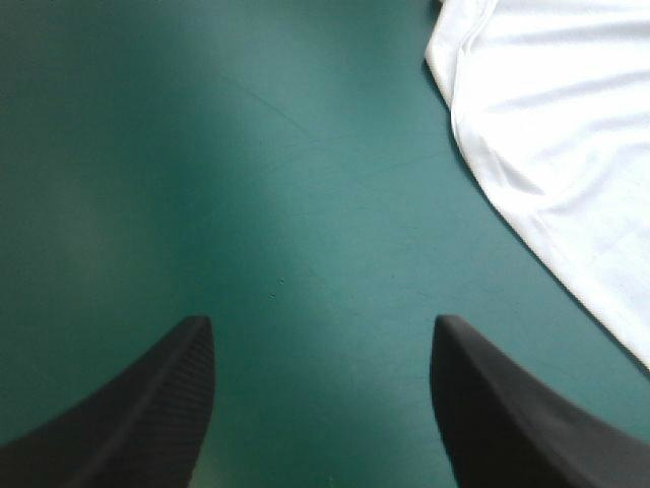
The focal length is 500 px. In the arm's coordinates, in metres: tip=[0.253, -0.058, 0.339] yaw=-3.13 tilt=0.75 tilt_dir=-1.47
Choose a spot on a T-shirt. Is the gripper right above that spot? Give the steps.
T-shirt: at (559, 133)
Going straight down, the gripper lands at: (356, 396)
Gap right in the image ≈ 0.178 m
Gap up in the image ≈ 0.203 m
Image right, in the arm's axes = (cos(yaw), sin(yaw)) = (cos(-3.13), sin(-3.13)) = (-1.000, -0.012)
Image up, in the arm's axes = (-sin(yaw), cos(yaw)) = (0.012, -1.000)
Move = gap right × image right + gap up × image up = 0.178 × (-1.000, -0.012) + 0.203 × (0.012, -1.000) = (-0.176, -0.205) m
Goal = tip + move = (0.253, -0.058) + (-0.176, -0.205) = (0.077, -0.263) m
Length of the move = √((-0.176)² + (-0.205)²) = 0.270 m
Lined up (within 0.02 m)? 0.270 ≥ 0.02, so no
